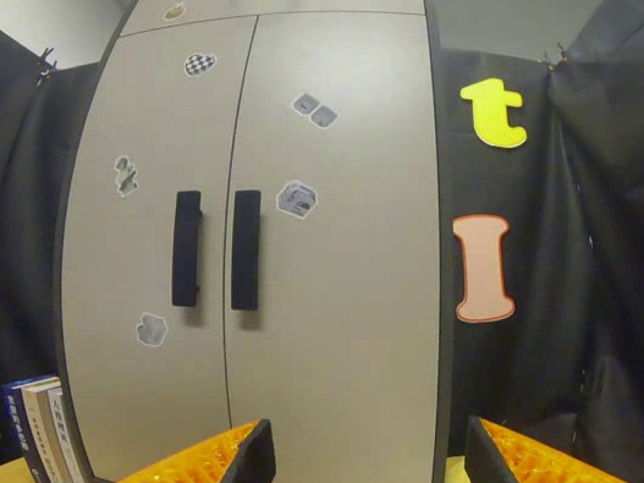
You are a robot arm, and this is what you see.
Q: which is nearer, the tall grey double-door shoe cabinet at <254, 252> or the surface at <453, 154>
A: the tall grey double-door shoe cabinet at <254, 252>
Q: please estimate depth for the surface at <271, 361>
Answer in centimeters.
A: 40.4cm
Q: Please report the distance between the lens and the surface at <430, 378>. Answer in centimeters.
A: 38.4cm
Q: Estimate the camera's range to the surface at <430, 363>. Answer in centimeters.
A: 38.7cm
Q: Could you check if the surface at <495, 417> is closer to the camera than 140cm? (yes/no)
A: yes
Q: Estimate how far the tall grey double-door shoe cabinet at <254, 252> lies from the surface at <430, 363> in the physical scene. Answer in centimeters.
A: 22.6cm
